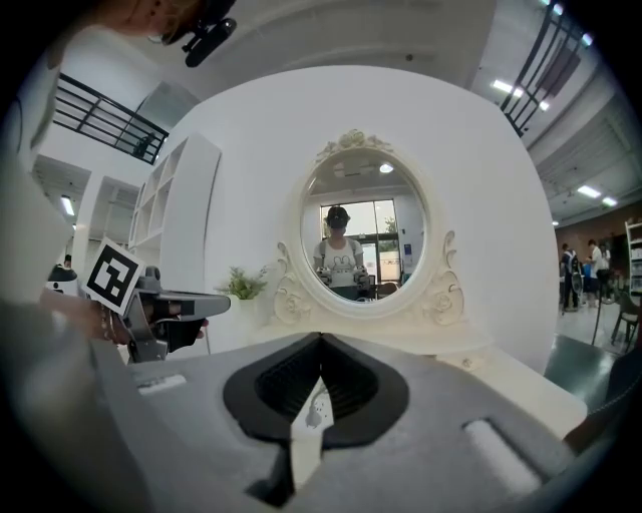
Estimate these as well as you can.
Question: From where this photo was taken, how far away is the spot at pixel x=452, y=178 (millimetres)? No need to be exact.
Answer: 420

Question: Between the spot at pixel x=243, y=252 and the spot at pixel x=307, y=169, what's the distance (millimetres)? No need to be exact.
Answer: 452

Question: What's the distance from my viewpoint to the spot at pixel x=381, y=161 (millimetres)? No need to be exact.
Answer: 527

